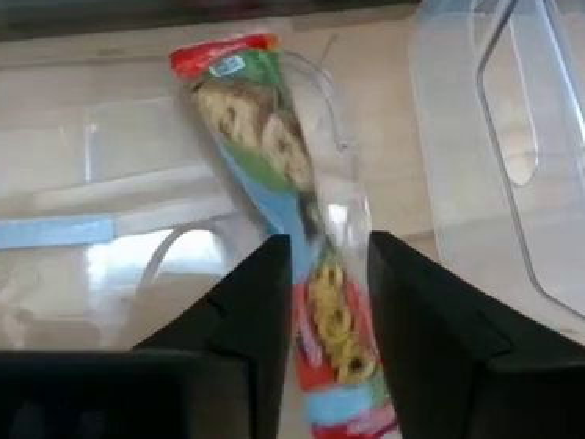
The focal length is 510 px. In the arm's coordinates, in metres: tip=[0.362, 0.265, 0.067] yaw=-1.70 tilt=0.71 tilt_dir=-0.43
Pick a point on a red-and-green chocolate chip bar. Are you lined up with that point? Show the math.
Red-and-green chocolate chip bar: at (284, 181)
Going straight down, the gripper lands at: (270, 288)
Gap right in the image ≈ -0.001 m
Gap up in the image ≈ 0.029 m
Image right, in the arm's axes = (cos(yaw), sin(yaw)) = (cos(-1.70), sin(-1.70)) = (-0.129, -0.992)
Image up, in the arm's axes = (-sin(yaw), cos(yaw)) = (0.992, -0.129)
Move = gap right × image right + gap up × image up = -0.001 × (-0.129, -0.992) + 0.029 × (0.992, -0.129) = (0.029, -0.003) m
Goal = tip + move = (0.362, 0.265) + (0.029, -0.003) = (0.391, 0.262) m
Length of the move = √(0.029² + (-0.003)²) = 0.029 m
Lined up (within 0.02 m)? 0.029 ≥ 0.02, so no
